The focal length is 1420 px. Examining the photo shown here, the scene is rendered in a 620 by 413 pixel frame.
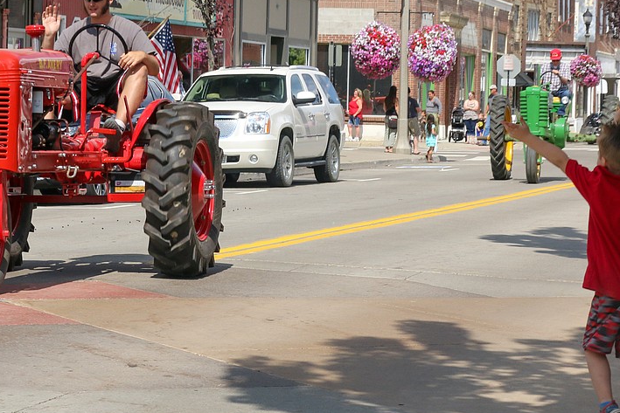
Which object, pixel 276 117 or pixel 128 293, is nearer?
pixel 128 293

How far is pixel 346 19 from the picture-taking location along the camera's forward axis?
51.6 m

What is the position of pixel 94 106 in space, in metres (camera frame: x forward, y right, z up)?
(12.08, -1.85, 0.85)

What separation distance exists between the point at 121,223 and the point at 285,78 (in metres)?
7.63

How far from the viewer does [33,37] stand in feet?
37.2

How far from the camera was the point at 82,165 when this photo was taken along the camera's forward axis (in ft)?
37.9

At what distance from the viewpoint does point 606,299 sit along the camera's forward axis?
6907 mm

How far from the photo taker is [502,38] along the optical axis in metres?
64.4

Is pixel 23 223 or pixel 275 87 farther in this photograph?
pixel 275 87

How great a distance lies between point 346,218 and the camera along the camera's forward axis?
1841cm

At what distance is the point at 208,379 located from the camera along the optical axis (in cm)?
819

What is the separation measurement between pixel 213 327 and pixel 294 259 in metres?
3.94

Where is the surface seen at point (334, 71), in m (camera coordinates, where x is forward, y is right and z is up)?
(50.64, 0.88, 4.85)

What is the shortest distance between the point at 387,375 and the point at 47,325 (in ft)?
8.30

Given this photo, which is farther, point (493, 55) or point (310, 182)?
point (493, 55)

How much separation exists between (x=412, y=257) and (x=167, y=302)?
407cm

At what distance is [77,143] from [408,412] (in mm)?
5024

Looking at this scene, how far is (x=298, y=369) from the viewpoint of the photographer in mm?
8582

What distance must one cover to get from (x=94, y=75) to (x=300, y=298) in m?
2.58

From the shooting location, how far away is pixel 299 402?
304 inches

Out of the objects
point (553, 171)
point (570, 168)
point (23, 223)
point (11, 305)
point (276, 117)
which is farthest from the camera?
point (553, 171)

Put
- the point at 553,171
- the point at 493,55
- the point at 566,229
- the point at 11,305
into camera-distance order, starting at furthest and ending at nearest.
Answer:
the point at 493,55
the point at 553,171
the point at 566,229
the point at 11,305

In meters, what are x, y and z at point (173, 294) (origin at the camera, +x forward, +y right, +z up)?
(11.23, -1.08, -0.70)
